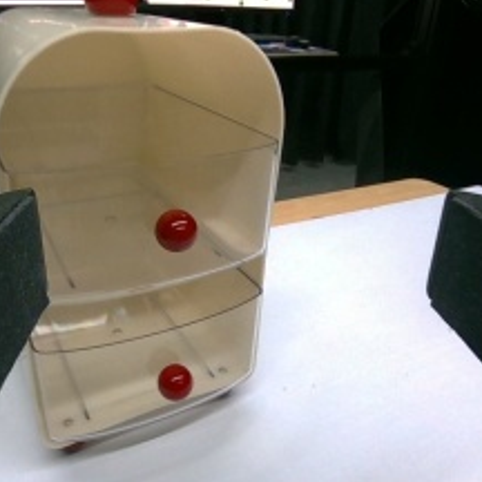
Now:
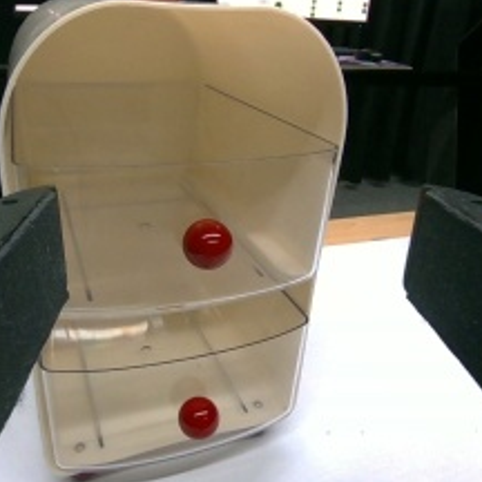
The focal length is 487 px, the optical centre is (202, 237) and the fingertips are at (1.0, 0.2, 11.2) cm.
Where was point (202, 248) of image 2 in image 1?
[172, 234]
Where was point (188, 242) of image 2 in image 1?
[160, 229]
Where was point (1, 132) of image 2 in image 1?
out of view
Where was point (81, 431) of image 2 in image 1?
[67, 408]
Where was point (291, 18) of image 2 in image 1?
[234, 36]
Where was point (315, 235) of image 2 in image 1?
[263, 217]
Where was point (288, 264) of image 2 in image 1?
[241, 244]
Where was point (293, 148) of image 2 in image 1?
[239, 143]
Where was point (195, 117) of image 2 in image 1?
[145, 115]
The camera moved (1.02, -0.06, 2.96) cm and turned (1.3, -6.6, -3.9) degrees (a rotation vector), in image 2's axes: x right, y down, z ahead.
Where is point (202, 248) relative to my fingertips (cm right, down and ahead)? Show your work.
Match in image 1: (172, 234)
Lens distortion: small
Corrected for the turn = (172, 234) rotated by (-1.3, 6.6, 3.9) degrees = (228, 245)
Disparity in x = 228 - 202 = 26 px
Pixels from centre = 228 - 202 = 26 px
Depth = (focal length × move right - pixels from centre × move ahead) / disparity = (487 × 1.02 - 26 × 2.96) / 26 = (496.74 - 76.96) / 26 = 419.78 / 26 = 16.1 cm
Right of the camera = (x - centre x) × depth / focal length = (202 - 202) × 16.1 / 487 = 0.0 cm
Down from the camera = (y - centre y) × depth / focal length = (248 - 237) × 16.1 / 487 = 0.4 cm
Offset = (right, down, depth) - fingertips = (0.0, 0.4, 16.1) - (1.0, 0.2, 11.2) = (-1.0, 0.2, 4.9) cm
Is that point where the fingertips would close? no
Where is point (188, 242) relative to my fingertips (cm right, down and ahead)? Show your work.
Match in image 1: (160, 229)
Lens distortion: small
Corrected for the turn = (160, 229) rotated by (-1.3, 6.6, 3.9) degrees = (216, 239)
Disparity in x = 216 - 188 = 28 px
Pixels from centre = 216 - 202 = 14 px
Depth = (focal length × move right - pixels from centre × move ahead) / disparity = (487 × 1.02 - 14 × 2.96) / 28 = (496.74 - 41.44) / 28 = 455.3 / 28 = 16.3 cm
Right of the camera = (x - centre x) × depth / focal length = (188 - 202) × 16.3 / 487 = -0.5 cm
Down from the camera = (y - centre y) × depth / focal length = (242 - 237) × 16.3 / 487 = 0.2 cm
Offset = (right, down, depth) - fingertips = (-0.5, 0.2, 16.3) - (1.0, 0.2, 11.2) = (-1.5, 0.0, 5.1) cm
Is that point where the fingertips would close? no
